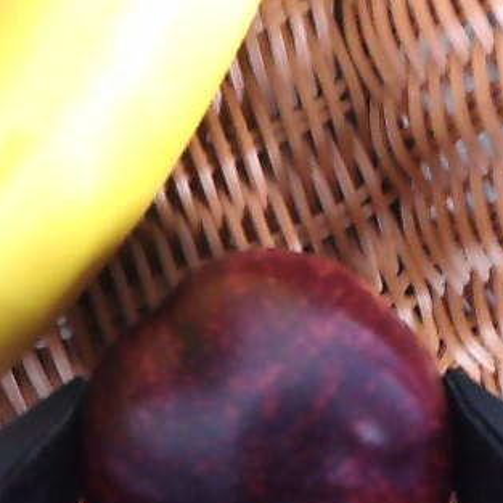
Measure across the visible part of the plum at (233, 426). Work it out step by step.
Real span ≈ 5.2 cm
Endpoints: (82, 426), (449, 426)
Apparent span = 449 - 82 = 367 px
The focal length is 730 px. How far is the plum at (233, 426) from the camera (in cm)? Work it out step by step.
Depth = focal length · real span / apparent span = 730 · 5.2 / 367 = 10.3 cm
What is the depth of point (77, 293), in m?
0.120
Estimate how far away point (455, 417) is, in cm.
11.0
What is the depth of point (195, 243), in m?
0.156
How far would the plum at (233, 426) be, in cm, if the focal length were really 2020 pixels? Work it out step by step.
Depth = focal length · real span / apparent span = 2020 · 5.2 / 367 = 28.6 cm
